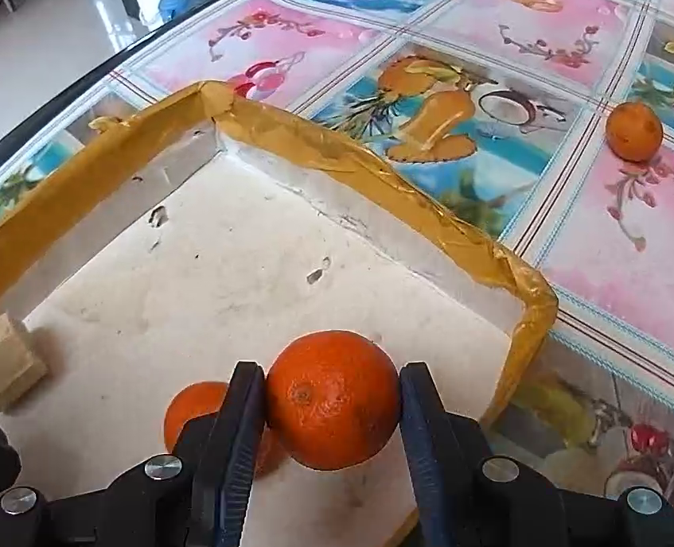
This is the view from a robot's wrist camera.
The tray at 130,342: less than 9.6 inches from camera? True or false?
true

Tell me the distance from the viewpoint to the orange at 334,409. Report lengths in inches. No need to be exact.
4 inches or so.

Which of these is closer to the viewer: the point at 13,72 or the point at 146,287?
Closer: the point at 146,287

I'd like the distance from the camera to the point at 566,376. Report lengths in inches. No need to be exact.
The depth is 7 inches.

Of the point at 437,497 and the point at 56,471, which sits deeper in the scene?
The point at 56,471 lies farther out.

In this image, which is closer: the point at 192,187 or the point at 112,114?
Pretty sure it's the point at 192,187.

